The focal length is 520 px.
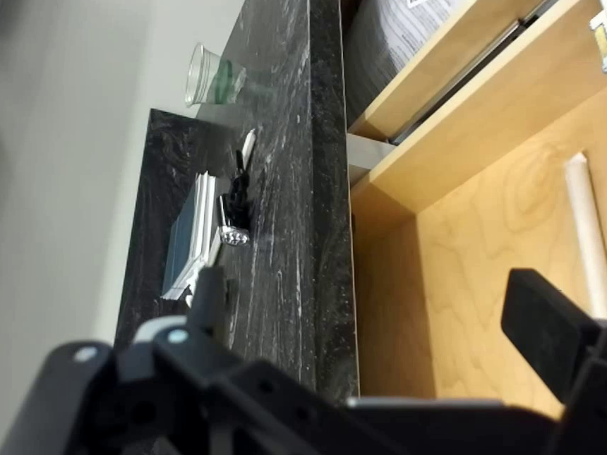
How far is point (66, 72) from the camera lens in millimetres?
1130

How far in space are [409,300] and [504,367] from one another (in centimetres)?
14.5

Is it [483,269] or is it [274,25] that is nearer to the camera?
[483,269]

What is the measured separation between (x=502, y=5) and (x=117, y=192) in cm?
83.6

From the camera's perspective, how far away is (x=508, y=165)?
0.466m

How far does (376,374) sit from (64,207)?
702mm

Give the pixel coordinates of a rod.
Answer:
[587, 235]

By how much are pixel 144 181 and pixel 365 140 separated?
2.177 ft

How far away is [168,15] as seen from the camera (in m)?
1.350

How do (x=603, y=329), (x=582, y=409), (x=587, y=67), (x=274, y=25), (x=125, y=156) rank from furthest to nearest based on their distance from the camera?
1. (x=125, y=156)
2. (x=274, y=25)
3. (x=587, y=67)
4. (x=603, y=329)
5. (x=582, y=409)

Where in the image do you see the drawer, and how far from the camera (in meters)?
[479, 283], 0.474 meters

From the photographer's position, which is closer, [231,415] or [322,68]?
[231,415]

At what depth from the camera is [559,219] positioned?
41.5cm

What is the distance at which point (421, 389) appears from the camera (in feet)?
1.694

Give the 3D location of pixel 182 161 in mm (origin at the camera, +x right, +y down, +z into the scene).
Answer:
(-269, -146, 1133)

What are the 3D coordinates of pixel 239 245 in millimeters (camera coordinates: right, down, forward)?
(-80, 23, 638)

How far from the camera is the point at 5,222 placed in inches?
36.19

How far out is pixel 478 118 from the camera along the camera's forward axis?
1.395ft

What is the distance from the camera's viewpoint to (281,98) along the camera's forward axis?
60.2 cm
